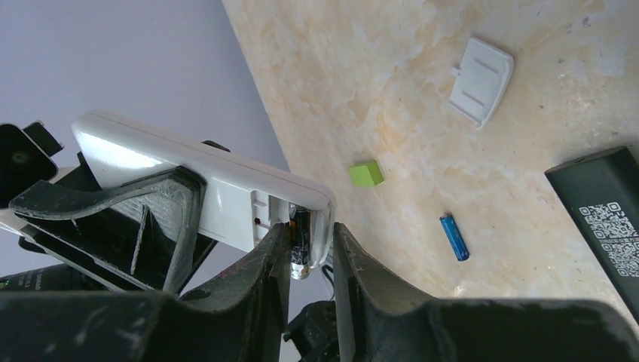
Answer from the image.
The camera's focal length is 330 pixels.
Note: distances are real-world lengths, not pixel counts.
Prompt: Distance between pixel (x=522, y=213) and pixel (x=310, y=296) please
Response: Roughly 63.9 centimetres.

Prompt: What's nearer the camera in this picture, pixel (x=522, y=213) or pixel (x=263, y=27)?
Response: Pixel (x=522, y=213).

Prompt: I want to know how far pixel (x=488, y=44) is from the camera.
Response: Roughly 19.0 centimetres.

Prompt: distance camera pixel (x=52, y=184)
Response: Roughly 18.4 centimetres.

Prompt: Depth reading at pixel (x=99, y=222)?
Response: Roughly 17.9 centimetres.

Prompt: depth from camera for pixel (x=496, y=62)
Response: Roughly 18.8 centimetres.

